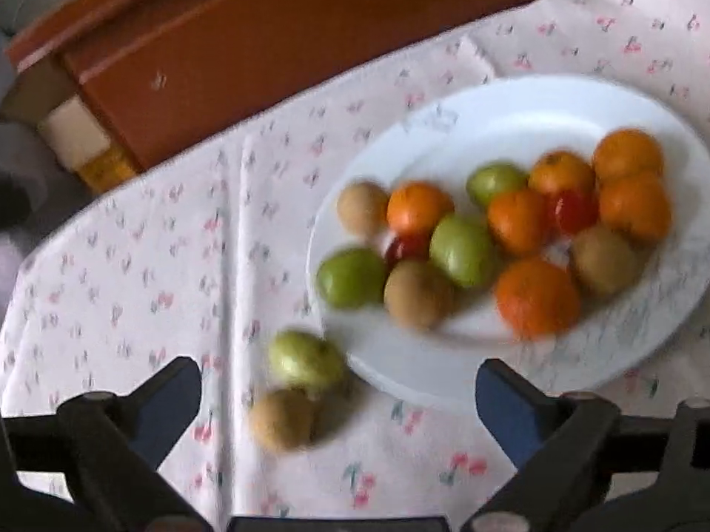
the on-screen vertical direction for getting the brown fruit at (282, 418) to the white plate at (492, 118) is up
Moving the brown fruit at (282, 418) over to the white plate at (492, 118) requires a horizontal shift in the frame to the right.
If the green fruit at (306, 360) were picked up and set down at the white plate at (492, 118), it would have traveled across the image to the right.
